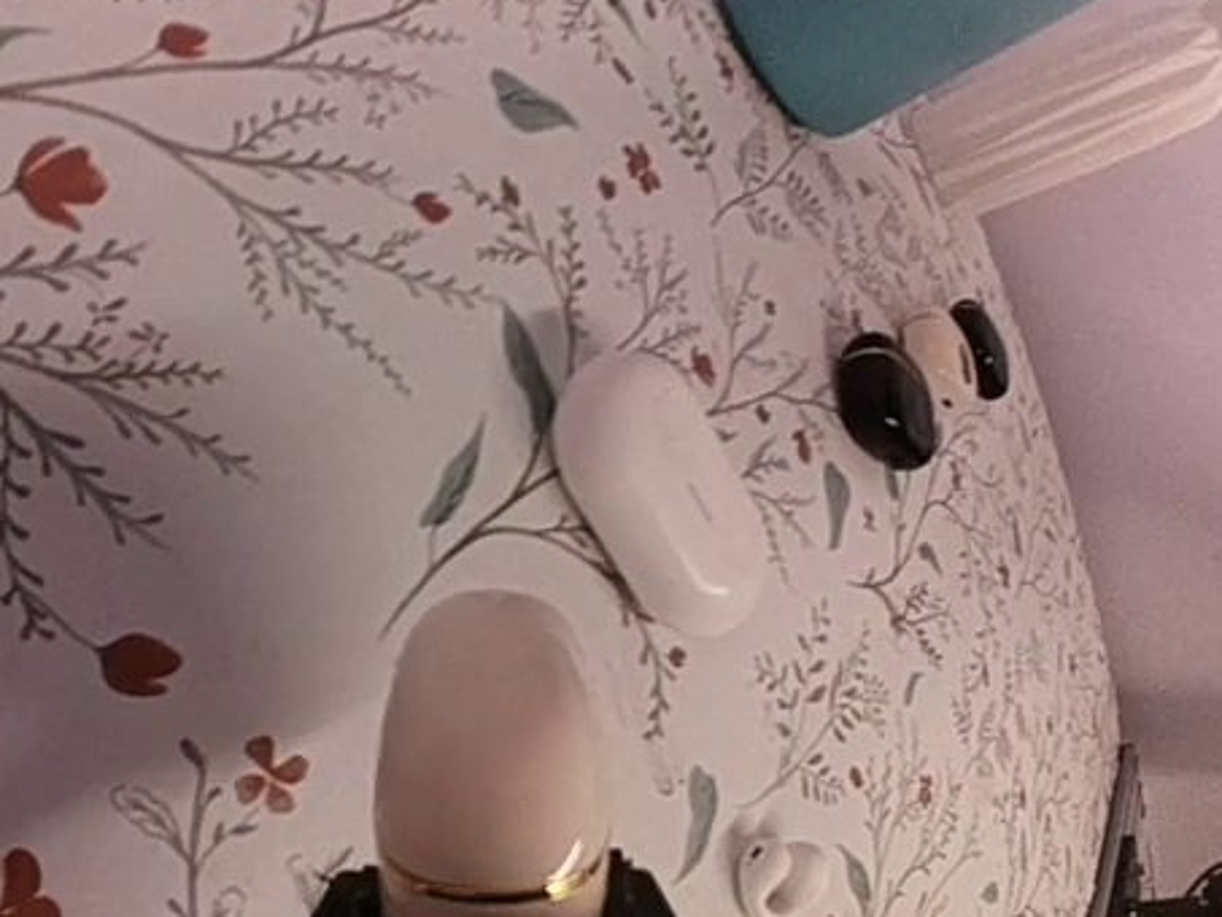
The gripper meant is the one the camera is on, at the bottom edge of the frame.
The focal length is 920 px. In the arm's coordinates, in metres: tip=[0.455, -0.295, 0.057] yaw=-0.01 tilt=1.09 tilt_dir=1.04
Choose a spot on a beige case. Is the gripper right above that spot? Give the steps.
Beige case: at (492, 821)
Spot straight below the gripper: (280, 884)
Offset right in the picture: about -0.017 m, after correcting for the viewing angle (in raw pixels, the point is right of the landing spot)
Offset up in the picture: about 0.010 m
Picture right, in the arm's axes = (cos(yaw), sin(yaw)) = (cos(-0.01), sin(-0.01)) = (1.000, -0.010)
Picture up, in the arm's axes = (-sin(yaw), cos(yaw)) = (0.010, 1.000)
Move = offset right * picture right + offset up * picture up = -0.017 * (1.000, -0.010) + 0.010 * (0.010, 1.000) = (-0.017, 0.010) m
Target = tip + move = (0.455, -0.295) + (-0.017, 0.010) = (0.438, -0.285) m
Length of the move = sqrt((-0.017)^2 + 0.010^2) = 0.01972 m
Lined up (within 0.02 m)? 0.01972 < 0.02, so yes
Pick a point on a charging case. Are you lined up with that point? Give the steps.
Charging case: at (659, 492)
Spot straight below the gripper: (280, 884)
Offset right in the picture: about 0.066 m
Offset up in the picture: about 0.075 m
Picture right, in the arm's axes = (cos(yaw), sin(yaw)) = (cos(-0.01), sin(-0.01)) = (1.000, -0.010)
Picture up, in the arm's axes = (-sin(yaw), cos(yaw)) = (0.010, 1.000)
Move = offset right * picture right + offset up * picture up = 0.066 * (1.000, -0.010) + 0.075 * (0.010, 1.000) = (0.067, 0.074) m
Target = tip + move = (0.455, -0.295) + (0.067, 0.074) = (0.522, -0.221) m
Length of the move = sqrt(0.067^2 + 0.074^2) = 0.100 m
Lined up (within 0.02 m)? 0.100 >= 0.02, so no
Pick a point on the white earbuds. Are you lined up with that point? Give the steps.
White earbuds: at (780, 867)
Spot straight below the gripper: (280, 884)
Offset right in the picture: about 0.129 m
Offset up in the picture: about -0.002 m
Picture right, in the arm's axes = (cos(yaw), sin(yaw)) = (cos(-0.01), sin(-0.01)) = (1.000, -0.010)
Picture up, in the arm's axes = (-sin(yaw), cos(yaw)) = (0.010, 1.000)
Move = offset right * picture right + offset up * picture up = 0.129 * (1.000, -0.010) + (-0.002) * (0.010, 1.000) = (0.129, -0.003) m
Target = tip + move = (0.455, -0.295) + (0.129, -0.003) = (0.584, -0.298) m
Length of the move = sqrt(0.129^2 + (-0.003)^2) = 0.129 m
Lined up (within 0.02 m)? 0.129 >= 0.02, so no
